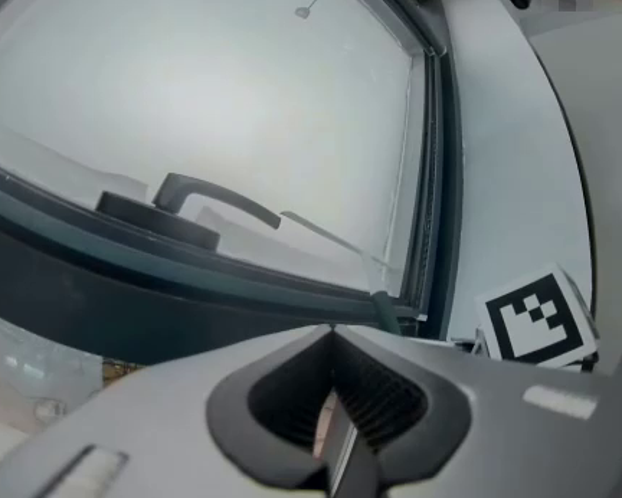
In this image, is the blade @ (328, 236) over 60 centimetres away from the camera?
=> No.
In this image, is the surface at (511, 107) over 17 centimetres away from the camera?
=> Yes.
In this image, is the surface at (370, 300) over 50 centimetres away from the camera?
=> No.
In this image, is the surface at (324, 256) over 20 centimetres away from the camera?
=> Yes.
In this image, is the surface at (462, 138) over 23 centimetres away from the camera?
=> Yes.
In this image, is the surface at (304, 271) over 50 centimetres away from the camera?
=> No.
